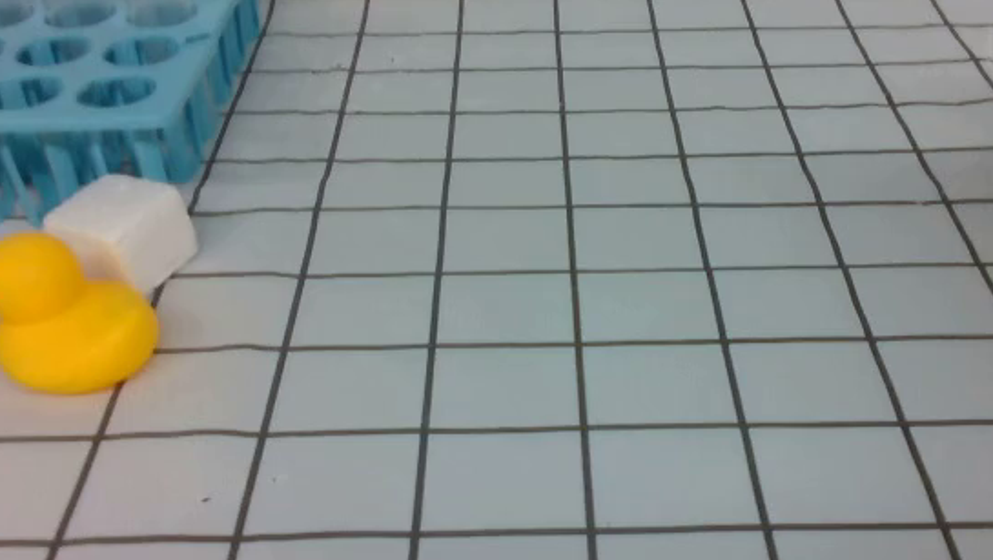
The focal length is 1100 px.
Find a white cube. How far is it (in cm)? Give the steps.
Position in the image: (126, 227)
Endpoints: (91, 185), (167, 278)
Apparent size = √((167 - 91)² + (278 - 185)²) = 120 px
Real size ≈ 3.8 cm
Depth = focal length × real size / apparent size = 1100 × 3.8 / 120 = 34.8 cm
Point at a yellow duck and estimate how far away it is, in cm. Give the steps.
Position in the image: (73, 332)
Endpoints: (17, 380), (85, 279)
Apparent size = √((85 - 17)² + (380 - 279)²) = 122 px
Real size ≈ 3.5 cm
Depth = focal length × real size / apparent size = 1100 × 3.5 / 122 = 31.6 cm
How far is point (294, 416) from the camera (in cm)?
32.3
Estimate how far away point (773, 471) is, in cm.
31.1
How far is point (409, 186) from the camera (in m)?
0.418
